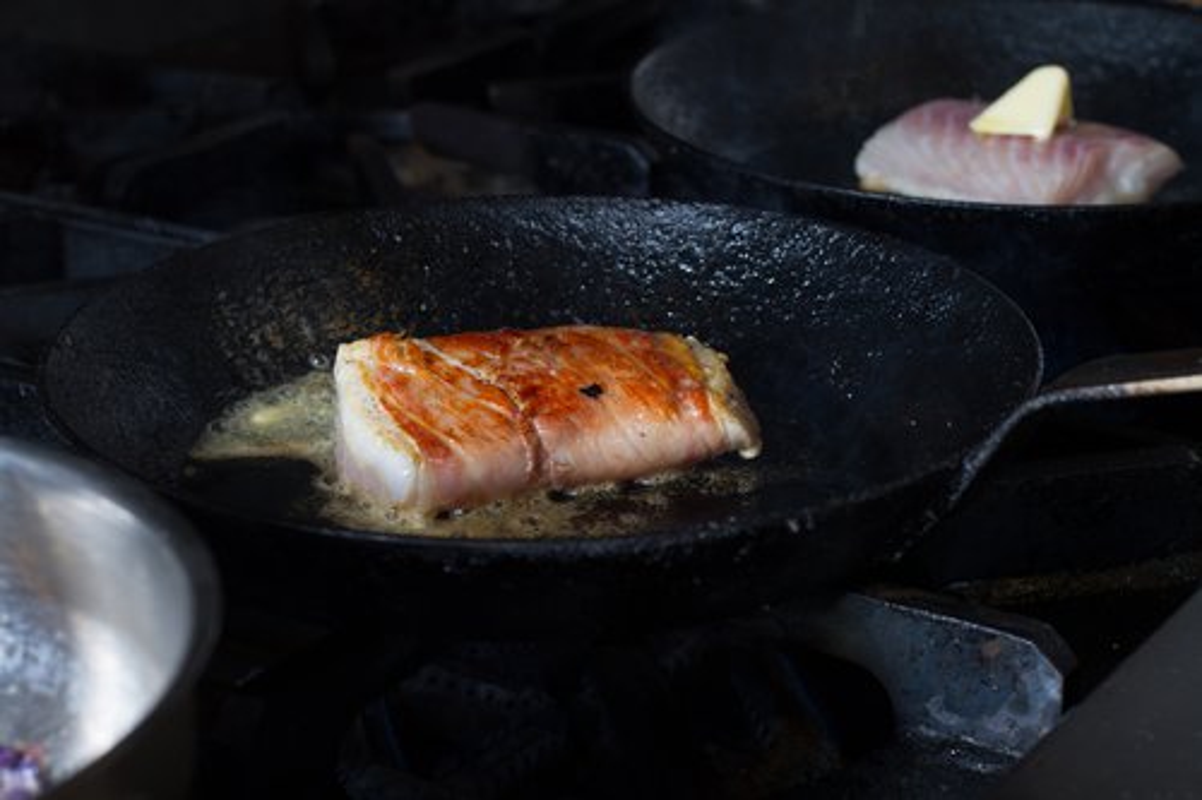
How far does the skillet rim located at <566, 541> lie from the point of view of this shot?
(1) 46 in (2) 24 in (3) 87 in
2
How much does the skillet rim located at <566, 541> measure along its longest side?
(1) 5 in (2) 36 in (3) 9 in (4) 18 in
3
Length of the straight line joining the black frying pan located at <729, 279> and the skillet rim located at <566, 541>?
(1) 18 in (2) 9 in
2
